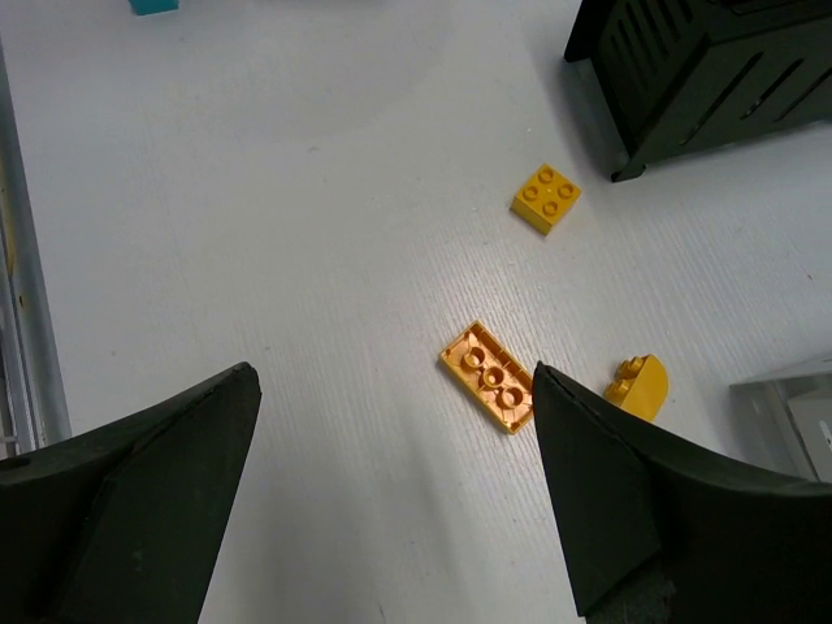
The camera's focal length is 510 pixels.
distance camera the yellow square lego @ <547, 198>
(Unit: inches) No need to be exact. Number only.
13
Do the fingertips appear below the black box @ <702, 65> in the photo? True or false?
true
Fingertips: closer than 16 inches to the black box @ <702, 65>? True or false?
true
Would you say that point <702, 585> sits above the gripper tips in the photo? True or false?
false
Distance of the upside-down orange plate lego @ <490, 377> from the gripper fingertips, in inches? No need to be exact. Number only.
7
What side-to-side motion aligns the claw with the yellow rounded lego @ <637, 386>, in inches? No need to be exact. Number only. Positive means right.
5
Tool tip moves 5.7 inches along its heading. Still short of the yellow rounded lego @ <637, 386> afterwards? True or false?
false
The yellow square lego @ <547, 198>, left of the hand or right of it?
right
